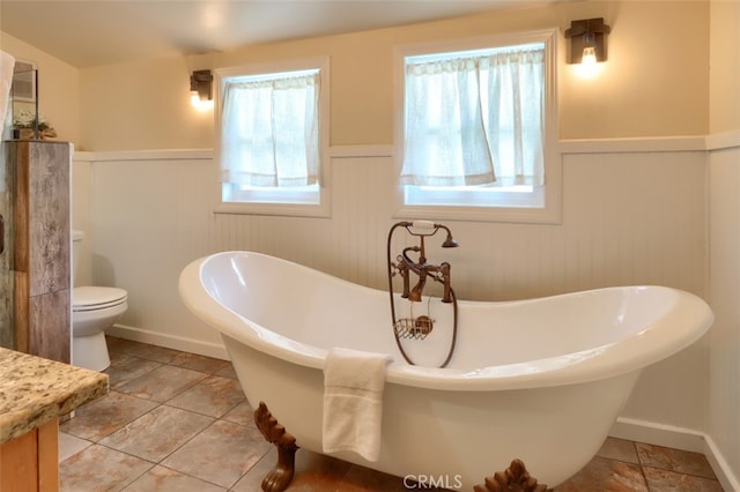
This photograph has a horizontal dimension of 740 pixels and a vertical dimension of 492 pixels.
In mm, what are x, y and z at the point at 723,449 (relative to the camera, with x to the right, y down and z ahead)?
(1400, 809, 1886)

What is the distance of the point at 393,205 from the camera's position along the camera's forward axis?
2604mm

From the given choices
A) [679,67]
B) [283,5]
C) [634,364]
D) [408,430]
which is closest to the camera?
[634,364]

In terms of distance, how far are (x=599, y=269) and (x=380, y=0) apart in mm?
1678

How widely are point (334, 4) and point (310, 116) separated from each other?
2.04 ft

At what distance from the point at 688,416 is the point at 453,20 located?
217 centimetres

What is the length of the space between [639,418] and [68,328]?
107 inches

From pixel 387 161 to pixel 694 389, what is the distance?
1.80 m

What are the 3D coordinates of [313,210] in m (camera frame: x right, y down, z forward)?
(-0.33, -0.21, 2.84)

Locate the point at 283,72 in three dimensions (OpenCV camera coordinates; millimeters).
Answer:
(-515, -1040, 2844)

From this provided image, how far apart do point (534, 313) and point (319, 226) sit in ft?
4.38

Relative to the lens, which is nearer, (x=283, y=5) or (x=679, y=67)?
(x=679, y=67)

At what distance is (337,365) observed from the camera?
1.46 metres

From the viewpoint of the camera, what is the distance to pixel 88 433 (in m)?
2.20

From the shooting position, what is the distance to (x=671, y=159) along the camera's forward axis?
6.82 ft

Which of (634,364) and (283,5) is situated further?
(283,5)

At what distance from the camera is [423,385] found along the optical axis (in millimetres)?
1358

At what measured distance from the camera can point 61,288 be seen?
222 cm

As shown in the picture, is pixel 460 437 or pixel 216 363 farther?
pixel 216 363

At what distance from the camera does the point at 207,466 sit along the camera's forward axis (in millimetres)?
1962

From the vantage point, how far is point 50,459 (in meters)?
0.61

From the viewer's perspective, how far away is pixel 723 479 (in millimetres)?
1823

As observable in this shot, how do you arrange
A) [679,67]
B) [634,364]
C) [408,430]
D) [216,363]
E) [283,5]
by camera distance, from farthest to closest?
[216,363], [283,5], [679,67], [408,430], [634,364]
